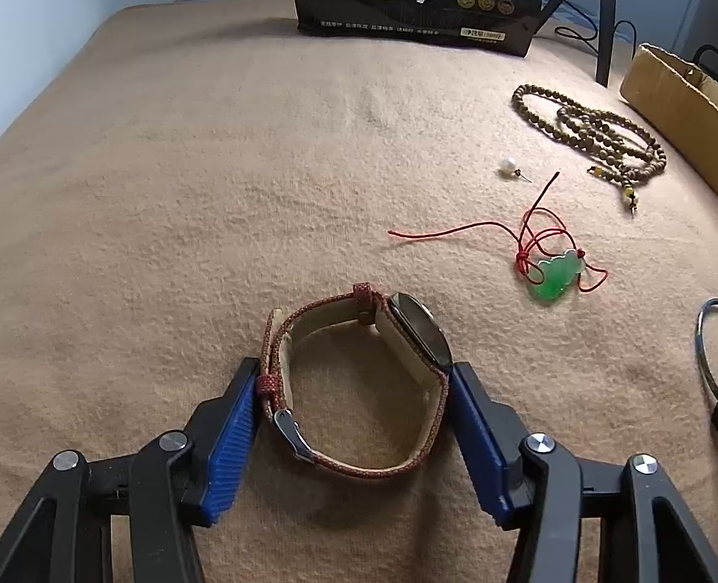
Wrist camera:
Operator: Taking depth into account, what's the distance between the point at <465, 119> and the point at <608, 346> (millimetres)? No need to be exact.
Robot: approx. 160 millimetres
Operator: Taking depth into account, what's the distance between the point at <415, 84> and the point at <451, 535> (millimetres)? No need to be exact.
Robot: approx. 264 millimetres
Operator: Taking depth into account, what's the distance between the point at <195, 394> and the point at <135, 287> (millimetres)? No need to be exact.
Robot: approx. 55 millimetres
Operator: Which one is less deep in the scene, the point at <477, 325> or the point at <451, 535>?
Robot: the point at <451, 535>
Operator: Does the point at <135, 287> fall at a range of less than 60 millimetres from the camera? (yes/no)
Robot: no
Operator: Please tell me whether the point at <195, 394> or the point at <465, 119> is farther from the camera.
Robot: the point at <465, 119>
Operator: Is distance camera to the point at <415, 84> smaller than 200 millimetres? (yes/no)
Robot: no
